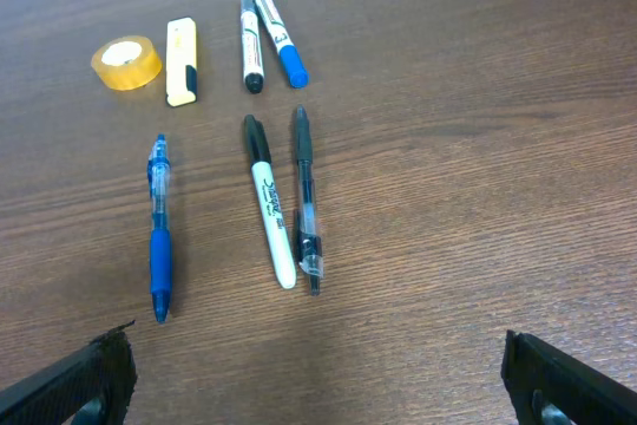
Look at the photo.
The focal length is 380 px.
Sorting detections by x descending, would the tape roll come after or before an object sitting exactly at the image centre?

after

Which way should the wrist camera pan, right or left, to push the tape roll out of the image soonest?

right

